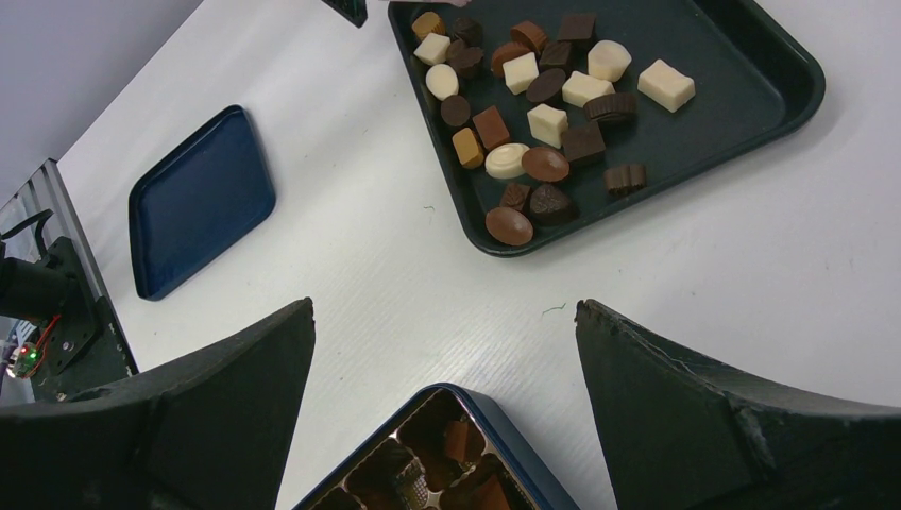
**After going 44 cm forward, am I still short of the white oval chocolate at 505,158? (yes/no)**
No

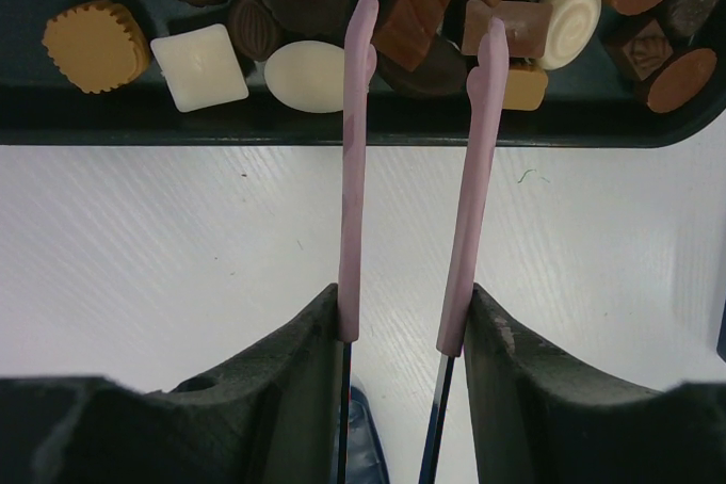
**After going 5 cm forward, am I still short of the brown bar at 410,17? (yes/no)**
Yes

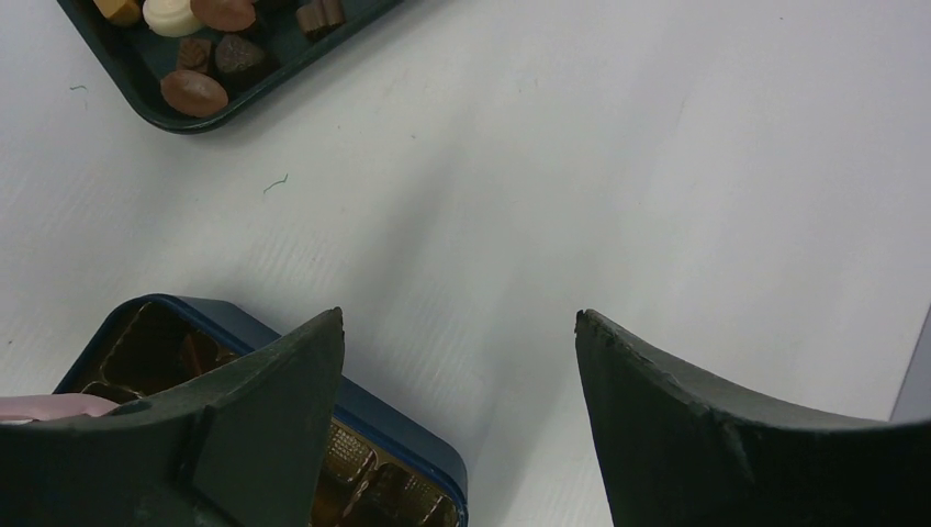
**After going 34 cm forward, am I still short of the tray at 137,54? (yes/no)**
No

